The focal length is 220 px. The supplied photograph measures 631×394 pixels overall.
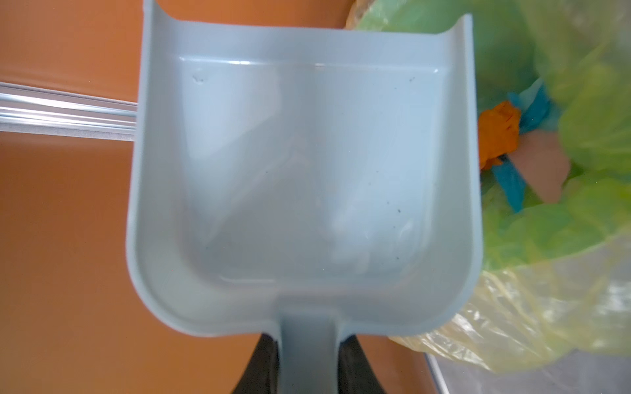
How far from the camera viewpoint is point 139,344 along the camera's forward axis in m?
0.288

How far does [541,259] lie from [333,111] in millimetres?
119

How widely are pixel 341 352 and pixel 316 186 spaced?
0.193 ft

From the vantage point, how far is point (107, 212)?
1.060 ft

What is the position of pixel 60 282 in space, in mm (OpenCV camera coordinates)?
(-308, 104, 274)

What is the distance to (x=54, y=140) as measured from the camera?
12.64 inches

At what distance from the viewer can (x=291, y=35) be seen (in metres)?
0.090

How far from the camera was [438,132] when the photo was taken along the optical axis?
95mm

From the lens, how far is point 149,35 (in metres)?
0.079

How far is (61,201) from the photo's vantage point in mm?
302

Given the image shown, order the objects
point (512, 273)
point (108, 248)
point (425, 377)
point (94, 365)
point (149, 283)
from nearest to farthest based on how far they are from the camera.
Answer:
point (149, 283), point (512, 273), point (94, 365), point (108, 248), point (425, 377)

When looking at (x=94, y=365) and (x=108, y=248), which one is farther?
(x=108, y=248)

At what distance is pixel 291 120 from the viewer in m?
0.099

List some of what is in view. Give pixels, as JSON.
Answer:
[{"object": "liner", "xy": [580, 136]}]

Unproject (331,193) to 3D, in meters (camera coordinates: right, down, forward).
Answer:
(0.010, 0.000, 0.100)

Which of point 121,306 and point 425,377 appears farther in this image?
point 425,377

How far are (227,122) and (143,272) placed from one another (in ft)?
0.205

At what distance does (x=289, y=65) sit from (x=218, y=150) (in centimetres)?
4.6
